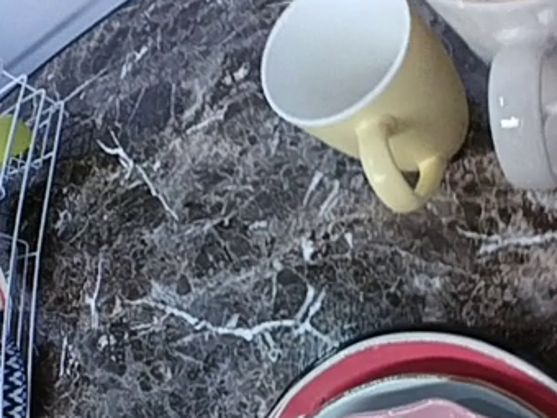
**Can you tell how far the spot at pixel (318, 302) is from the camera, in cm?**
Roughly 34.0 cm

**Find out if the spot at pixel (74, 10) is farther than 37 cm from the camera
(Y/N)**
Y

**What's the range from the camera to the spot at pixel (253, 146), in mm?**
Roughly 409 mm

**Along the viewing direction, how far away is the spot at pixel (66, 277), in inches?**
Roughly 20.9 in

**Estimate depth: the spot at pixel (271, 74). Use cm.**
Roughly 26.8 cm

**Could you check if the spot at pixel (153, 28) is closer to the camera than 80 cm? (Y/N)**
Y

